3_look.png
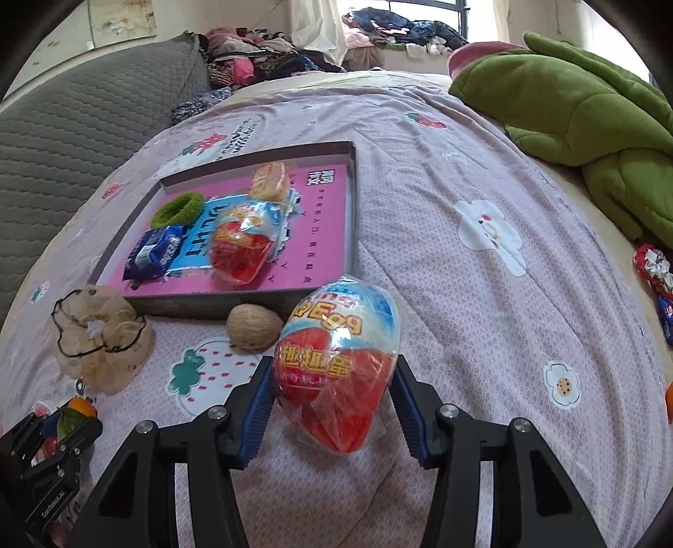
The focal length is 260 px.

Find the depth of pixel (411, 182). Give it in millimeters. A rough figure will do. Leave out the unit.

258

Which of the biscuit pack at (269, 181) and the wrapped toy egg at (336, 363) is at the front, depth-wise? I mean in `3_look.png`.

wrapped toy egg

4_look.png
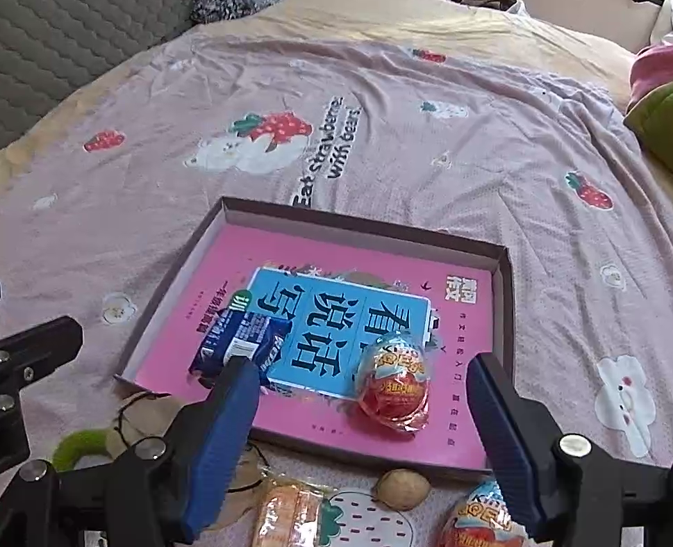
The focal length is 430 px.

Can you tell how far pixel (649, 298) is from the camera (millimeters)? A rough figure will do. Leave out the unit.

374

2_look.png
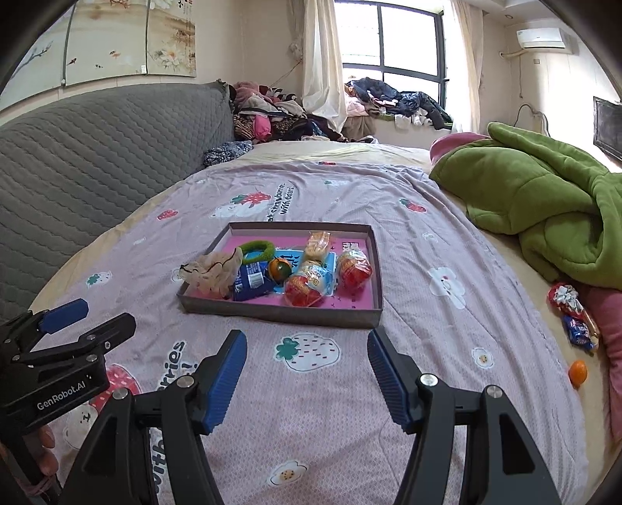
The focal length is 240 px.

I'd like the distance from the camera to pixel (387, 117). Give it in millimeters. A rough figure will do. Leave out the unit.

2184

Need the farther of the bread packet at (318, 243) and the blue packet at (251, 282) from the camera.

bread packet

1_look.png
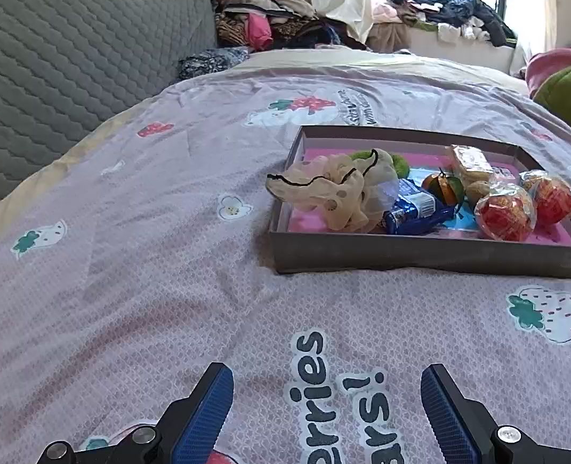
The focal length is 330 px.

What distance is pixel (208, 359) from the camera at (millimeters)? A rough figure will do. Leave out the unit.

178

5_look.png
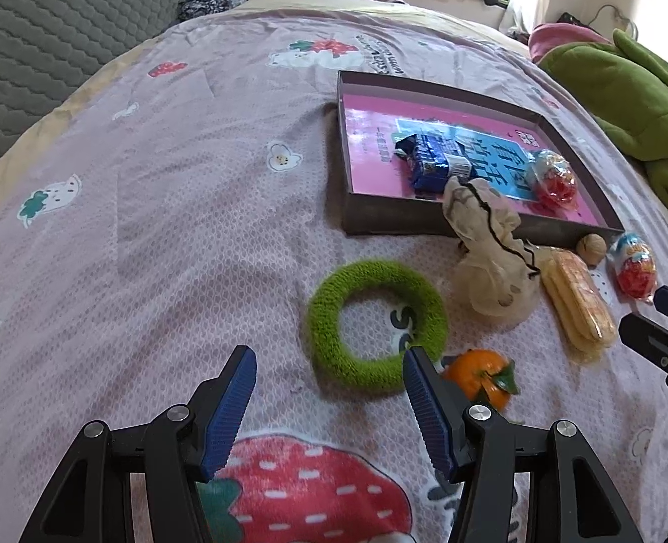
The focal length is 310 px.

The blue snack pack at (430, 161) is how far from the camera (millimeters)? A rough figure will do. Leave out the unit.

224

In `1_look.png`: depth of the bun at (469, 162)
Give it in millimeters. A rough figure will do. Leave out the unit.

314

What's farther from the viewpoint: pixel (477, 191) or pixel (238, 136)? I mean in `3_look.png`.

pixel (238, 136)

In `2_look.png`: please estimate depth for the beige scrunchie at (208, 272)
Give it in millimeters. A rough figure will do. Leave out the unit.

330

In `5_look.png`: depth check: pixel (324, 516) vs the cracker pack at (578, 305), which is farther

cracker pack at (578, 305)

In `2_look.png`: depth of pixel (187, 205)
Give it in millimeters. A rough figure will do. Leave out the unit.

656

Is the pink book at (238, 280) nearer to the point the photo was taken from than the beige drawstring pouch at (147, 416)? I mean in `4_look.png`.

Nope.

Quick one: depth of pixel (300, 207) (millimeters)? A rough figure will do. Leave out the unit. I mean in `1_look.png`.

238

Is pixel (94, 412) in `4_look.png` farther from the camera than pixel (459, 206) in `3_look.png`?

Yep.

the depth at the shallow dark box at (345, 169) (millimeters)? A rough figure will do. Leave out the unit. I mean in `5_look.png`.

206

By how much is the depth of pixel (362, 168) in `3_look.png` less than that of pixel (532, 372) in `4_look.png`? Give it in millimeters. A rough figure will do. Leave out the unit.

45

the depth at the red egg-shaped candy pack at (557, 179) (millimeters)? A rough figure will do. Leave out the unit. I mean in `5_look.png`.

219

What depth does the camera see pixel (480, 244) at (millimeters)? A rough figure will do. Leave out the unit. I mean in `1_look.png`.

207

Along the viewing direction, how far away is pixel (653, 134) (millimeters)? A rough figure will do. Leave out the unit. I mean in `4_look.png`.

544

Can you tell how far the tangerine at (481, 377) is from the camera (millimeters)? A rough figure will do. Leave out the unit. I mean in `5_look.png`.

133

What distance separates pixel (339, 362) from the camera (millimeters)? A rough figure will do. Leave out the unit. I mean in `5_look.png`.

142

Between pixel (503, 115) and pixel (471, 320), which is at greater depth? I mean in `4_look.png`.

pixel (503, 115)

